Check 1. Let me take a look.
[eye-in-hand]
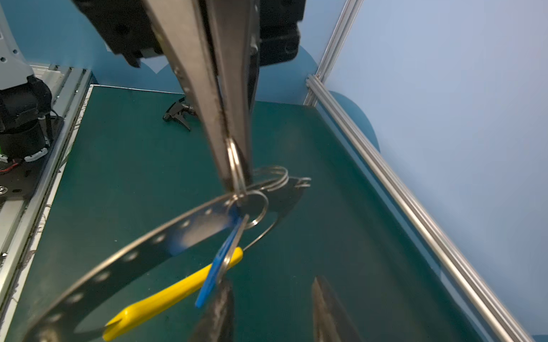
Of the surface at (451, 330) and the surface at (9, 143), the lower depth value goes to the surface at (9, 143).
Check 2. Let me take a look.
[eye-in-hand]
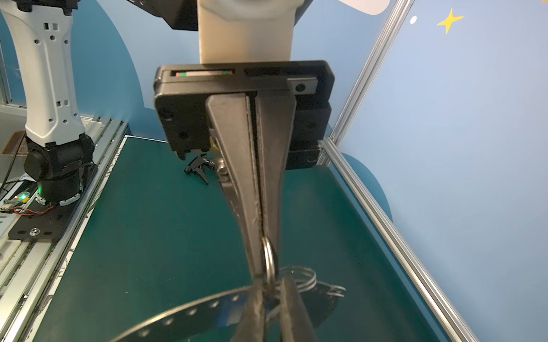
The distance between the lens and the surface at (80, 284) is 0.390m.
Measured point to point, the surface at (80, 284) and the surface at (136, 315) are 0.103m apart.
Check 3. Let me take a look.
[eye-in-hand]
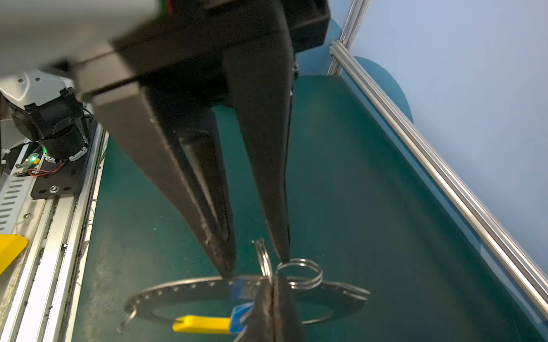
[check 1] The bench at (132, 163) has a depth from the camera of 0.487m.
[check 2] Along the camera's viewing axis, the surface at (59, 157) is 0.391m out.
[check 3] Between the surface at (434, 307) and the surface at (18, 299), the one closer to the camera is the surface at (18, 299).
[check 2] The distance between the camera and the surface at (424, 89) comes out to 0.636m.
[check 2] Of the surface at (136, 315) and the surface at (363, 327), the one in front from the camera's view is the surface at (136, 315).
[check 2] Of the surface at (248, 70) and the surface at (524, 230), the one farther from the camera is the surface at (524, 230).
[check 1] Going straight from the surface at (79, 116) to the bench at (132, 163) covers 0.185m.
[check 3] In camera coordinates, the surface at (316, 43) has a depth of 0.101m.
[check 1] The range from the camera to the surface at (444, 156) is 0.539m.
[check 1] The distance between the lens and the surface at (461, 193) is 0.514m.
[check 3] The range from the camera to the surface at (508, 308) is 0.466m.
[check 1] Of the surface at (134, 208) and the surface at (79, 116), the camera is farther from the surface at (79, 116).
